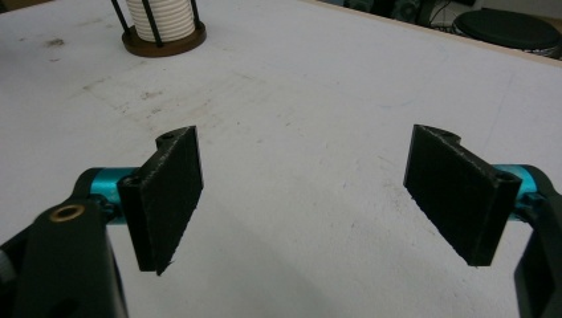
What depth does the camera see the spot at pixel column 347, row 122 at (centimeters)? Answer: about 25.8 centimetres
Check: the spot at pixel column 235, row 304 nearer than 10 centimetres to camera? Answer: no
i need the depth for the spot at pixel column 475, row 57
Use centimeters. Answer: about 33.9 centimetres
What's the straight distance from the spot at pixel column 475, row 57 over to the spot at pixel column 45, row 232 (centimeters)? Answer: about 42.0 centimetres
